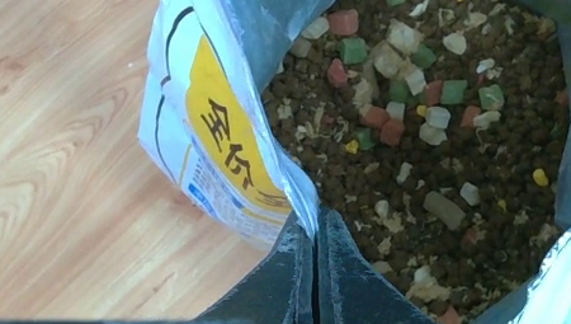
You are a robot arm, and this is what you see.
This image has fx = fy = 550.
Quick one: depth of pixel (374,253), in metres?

Approximately 0.316 m.

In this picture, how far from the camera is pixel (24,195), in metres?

Approximately 0.437 m.

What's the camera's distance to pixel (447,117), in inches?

Approximately 12.6 in.

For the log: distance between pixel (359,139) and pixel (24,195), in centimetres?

Approximately 27.2 cm.

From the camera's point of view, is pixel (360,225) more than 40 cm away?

No.

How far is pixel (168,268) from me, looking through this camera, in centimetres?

Approximately 42.1 cm.

